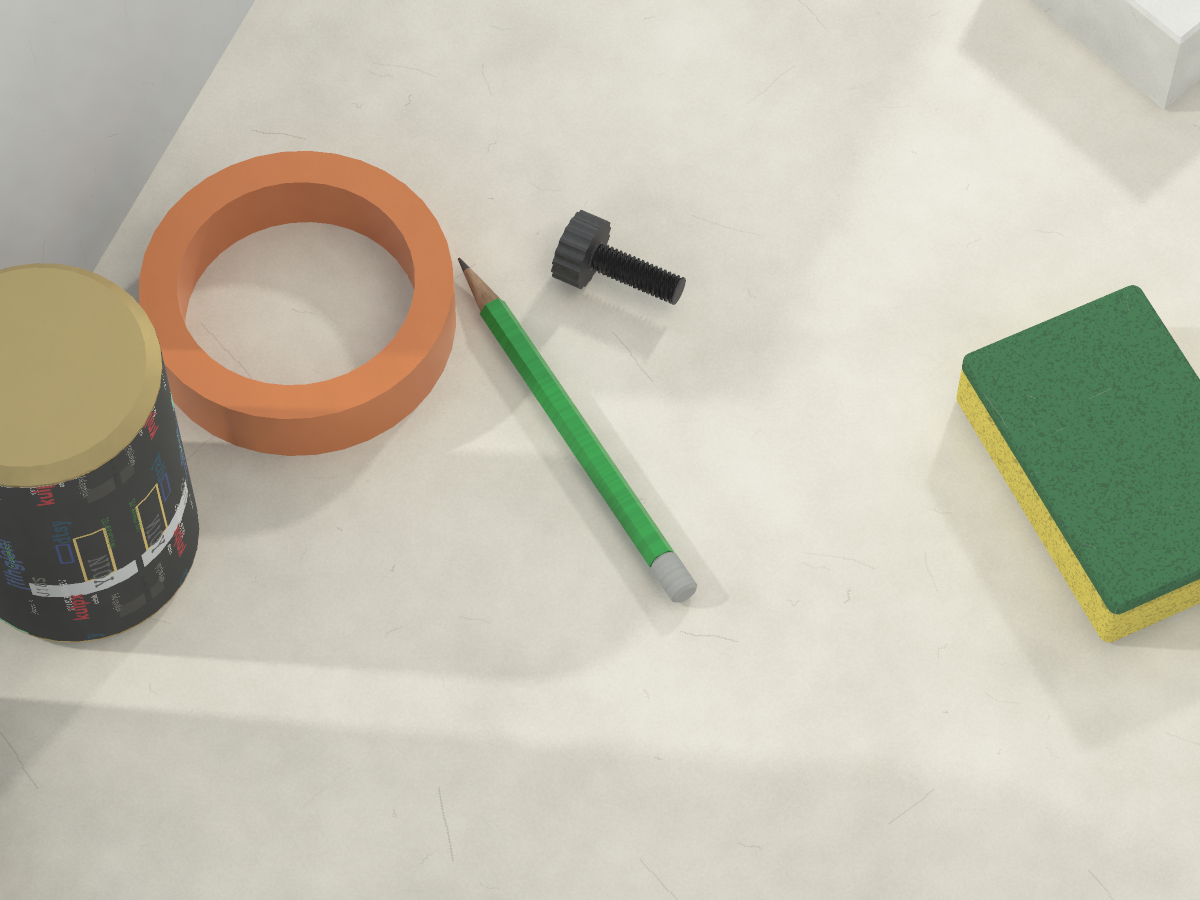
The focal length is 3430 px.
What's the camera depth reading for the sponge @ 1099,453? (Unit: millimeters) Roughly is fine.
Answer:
1061 millimeters.
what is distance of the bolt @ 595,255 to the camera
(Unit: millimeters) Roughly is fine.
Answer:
1109 millimeters.
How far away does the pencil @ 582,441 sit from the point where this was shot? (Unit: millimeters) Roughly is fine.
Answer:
1084 millimeters.
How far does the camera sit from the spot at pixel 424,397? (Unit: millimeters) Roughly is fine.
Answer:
1101 millimeters.
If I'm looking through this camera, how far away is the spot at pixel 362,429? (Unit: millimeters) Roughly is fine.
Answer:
1086 millimeters.
